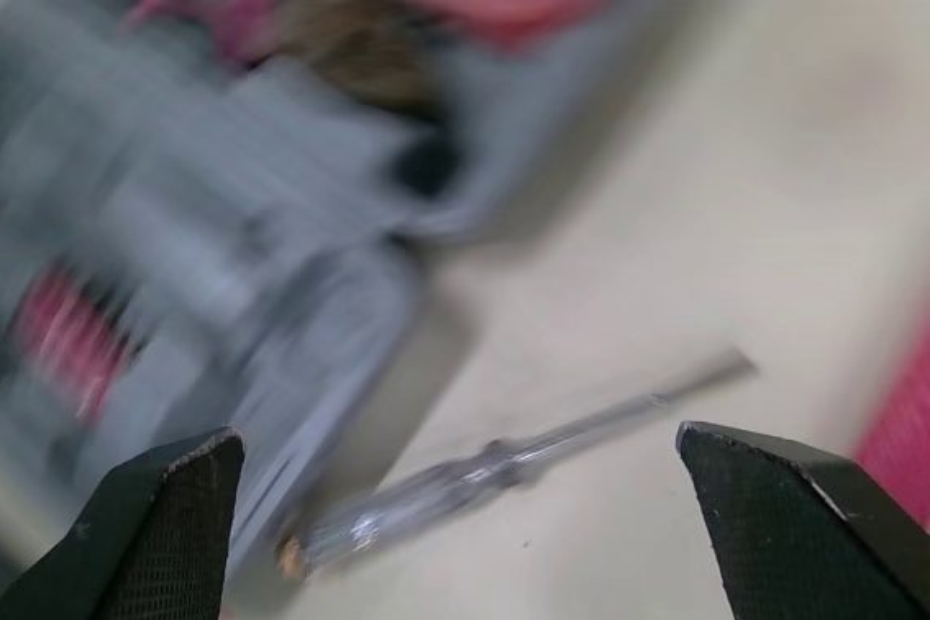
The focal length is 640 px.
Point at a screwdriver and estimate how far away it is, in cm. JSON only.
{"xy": [443, 491], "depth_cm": 16.7}
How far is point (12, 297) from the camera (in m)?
0.203
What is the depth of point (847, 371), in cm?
14.4
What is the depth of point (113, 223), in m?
0.198
